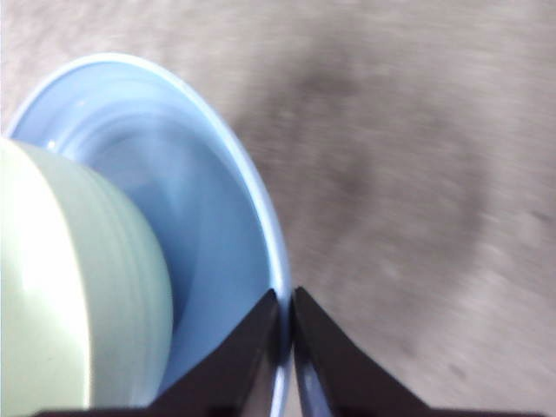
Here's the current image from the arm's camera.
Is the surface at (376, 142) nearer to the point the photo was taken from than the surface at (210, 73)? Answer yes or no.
yes
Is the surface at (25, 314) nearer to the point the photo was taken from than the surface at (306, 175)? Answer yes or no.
yes
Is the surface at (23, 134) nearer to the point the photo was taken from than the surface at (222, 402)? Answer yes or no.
no
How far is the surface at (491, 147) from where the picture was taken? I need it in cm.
about 19.7 centimetres
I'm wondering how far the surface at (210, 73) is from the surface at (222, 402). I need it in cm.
about 30.2 centimetres
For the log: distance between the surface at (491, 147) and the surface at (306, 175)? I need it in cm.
about 10.7 centimetres
